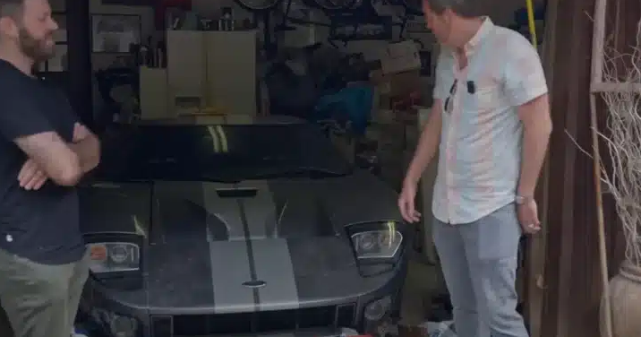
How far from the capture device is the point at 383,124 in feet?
24.8

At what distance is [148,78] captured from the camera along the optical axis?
8.28 metres

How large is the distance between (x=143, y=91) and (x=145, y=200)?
4120 mm

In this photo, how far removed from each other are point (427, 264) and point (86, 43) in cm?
391

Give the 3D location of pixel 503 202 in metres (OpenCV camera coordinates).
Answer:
(0.66, 0.12, 2.95)

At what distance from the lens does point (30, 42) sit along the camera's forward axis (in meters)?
2.71

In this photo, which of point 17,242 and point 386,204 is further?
point 386,204

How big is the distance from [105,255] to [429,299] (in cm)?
191

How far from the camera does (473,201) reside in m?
2.97

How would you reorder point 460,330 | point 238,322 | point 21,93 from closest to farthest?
point 21,93
point 460,330
point 238,322

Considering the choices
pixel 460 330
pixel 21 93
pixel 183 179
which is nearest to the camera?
pixel 21 93

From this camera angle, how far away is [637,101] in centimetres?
342

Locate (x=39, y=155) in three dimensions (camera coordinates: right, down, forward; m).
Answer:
(-0.88, -0.04, 2.58)

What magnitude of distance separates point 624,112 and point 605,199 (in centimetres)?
40

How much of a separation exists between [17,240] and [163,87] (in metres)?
5.77

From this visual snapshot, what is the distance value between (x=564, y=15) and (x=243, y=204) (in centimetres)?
190

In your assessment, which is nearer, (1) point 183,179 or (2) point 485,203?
(2) point 485,203

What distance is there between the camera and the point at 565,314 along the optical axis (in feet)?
11.7

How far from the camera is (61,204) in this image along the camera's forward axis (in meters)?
2.79

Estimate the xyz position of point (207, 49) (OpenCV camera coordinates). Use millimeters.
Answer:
(-1158, -1214, 8423)

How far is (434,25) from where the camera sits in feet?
9.80

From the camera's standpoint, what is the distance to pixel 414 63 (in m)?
8.00
